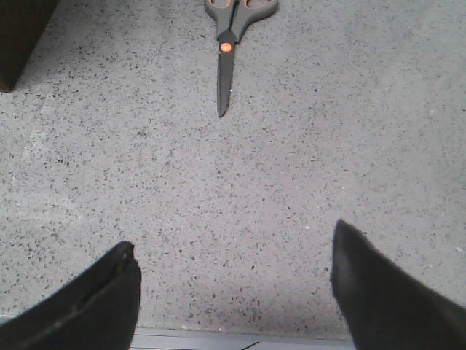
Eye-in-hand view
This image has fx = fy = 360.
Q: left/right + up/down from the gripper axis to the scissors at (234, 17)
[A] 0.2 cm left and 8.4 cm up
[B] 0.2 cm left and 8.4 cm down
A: A
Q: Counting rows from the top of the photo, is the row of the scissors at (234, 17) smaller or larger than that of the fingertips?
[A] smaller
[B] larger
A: A
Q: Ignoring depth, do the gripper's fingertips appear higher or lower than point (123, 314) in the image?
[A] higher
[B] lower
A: A
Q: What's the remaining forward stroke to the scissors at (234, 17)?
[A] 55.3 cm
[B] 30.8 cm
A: B
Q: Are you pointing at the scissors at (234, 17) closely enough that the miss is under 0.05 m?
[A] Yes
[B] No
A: B
